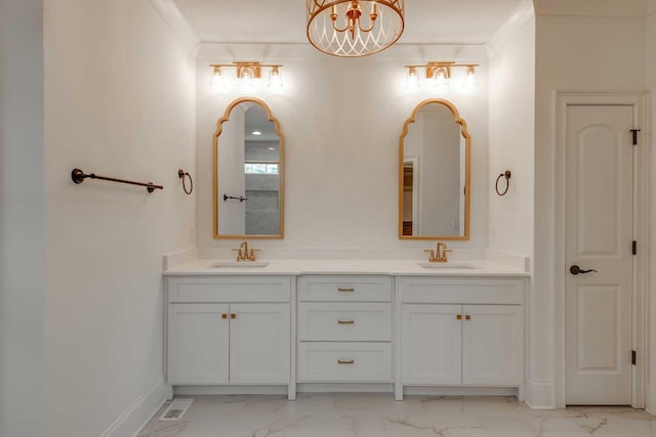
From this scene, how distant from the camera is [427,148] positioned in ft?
10.2

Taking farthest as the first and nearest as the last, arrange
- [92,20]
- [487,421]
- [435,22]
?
[435,22]
[487,421]
[92,20]

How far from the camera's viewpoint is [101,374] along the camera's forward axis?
6.01 feet

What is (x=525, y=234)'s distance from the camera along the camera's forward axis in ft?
8.39

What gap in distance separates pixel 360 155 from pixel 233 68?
4.02 feet

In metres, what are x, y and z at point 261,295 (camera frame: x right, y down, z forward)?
(-0.43, 0.50, 2.54)

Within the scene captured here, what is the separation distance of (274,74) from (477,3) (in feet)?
4.96

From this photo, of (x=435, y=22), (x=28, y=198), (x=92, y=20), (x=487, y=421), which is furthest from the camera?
(x=435, y=22)

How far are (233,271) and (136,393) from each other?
0.85 meters

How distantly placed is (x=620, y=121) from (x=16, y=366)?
3.35 meters

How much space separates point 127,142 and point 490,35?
2.63 meters

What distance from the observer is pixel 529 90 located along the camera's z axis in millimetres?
2502

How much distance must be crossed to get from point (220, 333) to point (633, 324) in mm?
2609

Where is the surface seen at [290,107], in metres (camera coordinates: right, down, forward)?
(-0.30, -0.89, 3.13)

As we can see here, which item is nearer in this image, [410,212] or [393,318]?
[393,318]

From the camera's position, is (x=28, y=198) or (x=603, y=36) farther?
(x=603, y=36)

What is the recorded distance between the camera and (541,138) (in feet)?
8.02

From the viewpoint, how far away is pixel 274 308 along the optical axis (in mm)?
2537

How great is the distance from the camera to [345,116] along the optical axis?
313 cm

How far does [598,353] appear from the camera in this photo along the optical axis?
246 cm

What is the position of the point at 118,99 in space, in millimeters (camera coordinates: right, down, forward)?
(-1058, -600, 1972)

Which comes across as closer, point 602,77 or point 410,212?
point 602,77

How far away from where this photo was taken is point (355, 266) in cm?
279
